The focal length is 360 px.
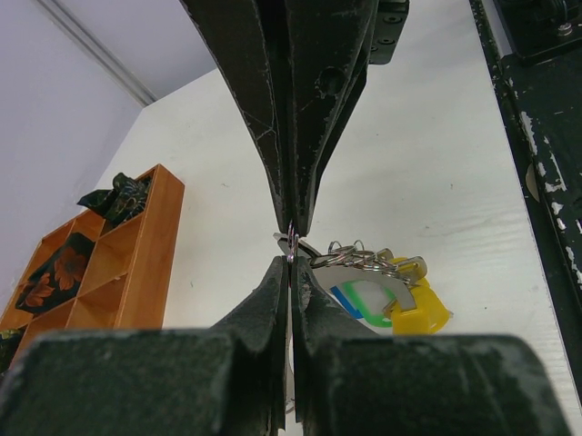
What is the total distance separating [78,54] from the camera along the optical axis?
756mm

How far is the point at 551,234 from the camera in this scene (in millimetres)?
215

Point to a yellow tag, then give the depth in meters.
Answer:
(420, 309), 0.161 meters

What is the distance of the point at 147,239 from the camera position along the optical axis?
39.1 cm

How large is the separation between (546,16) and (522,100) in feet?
0.301

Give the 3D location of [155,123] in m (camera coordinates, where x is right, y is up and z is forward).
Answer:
(-0.291, 0.195, 0.732)

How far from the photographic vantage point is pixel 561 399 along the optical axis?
0.170 metres

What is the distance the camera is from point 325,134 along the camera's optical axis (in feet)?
0.380

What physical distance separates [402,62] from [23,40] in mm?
709

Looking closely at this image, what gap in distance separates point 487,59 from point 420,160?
0.128 meters

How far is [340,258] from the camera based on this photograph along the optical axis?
0.143m

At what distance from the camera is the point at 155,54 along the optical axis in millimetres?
784

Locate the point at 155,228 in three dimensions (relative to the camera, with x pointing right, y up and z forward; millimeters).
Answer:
(-163, -13, 411)

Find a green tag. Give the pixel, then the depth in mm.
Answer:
[372, 316], 179 mm

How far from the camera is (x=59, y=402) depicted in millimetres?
30

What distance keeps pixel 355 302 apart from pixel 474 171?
0.163 meters

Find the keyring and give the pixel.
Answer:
(365, 263)

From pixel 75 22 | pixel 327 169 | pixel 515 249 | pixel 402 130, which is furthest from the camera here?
pixel 75 22

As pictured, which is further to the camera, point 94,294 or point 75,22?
point 75,22

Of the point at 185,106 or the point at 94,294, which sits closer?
the point at 94,294
